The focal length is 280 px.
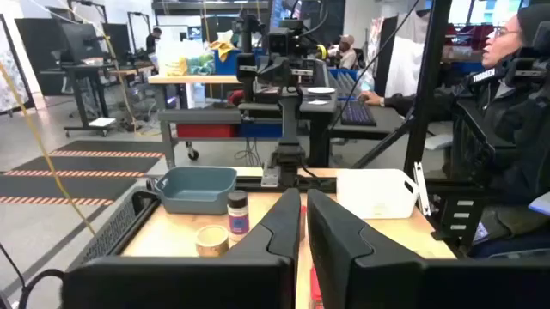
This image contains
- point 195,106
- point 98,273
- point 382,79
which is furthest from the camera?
point 382,79

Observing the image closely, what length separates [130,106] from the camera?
4202 mm

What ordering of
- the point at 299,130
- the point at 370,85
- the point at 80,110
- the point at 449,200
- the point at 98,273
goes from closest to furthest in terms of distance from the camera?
the point at 98,273 < the point at 449,200 < the point at 299,130 < the point at 370,85 < the point at 80,110

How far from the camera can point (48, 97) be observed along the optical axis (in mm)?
4842

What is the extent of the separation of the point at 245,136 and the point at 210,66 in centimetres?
63.6

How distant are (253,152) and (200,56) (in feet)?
3.541

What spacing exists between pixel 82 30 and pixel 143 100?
127.4 cm

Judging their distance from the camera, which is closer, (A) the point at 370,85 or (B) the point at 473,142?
(B) the point at 473,142

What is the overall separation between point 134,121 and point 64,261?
8.878 ft

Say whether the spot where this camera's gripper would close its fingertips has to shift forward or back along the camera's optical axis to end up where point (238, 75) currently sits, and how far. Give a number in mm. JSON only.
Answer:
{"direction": "forward", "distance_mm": 529}

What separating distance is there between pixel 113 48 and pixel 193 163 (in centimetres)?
236.3

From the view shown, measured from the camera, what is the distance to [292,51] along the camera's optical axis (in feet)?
2.033

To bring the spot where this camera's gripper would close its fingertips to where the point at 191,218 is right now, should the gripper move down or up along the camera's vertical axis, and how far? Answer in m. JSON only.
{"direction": "down", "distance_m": 0.138}

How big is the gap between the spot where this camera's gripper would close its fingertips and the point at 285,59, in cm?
51.8

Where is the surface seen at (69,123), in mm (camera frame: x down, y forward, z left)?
(-515, 4162, 3139)

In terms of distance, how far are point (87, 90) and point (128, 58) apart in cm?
77.4

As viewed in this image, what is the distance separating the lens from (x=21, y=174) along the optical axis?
275.6cm

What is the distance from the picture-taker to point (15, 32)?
4362mm

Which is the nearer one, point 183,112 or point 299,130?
point 299,130

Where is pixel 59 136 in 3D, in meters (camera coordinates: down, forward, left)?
(-0.272, 3.678, 2.901)

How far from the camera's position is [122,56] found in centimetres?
421.9

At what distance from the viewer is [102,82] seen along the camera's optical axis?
4191 mm

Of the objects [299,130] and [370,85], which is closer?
[299,130]

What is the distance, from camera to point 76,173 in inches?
108.53

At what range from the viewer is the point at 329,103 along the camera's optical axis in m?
1.289

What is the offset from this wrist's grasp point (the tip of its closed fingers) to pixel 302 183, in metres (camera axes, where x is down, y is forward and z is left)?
(0.061, 0.745, -0.066)

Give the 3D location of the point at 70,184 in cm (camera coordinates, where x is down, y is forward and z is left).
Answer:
(25.6, 254.6, 191.2)
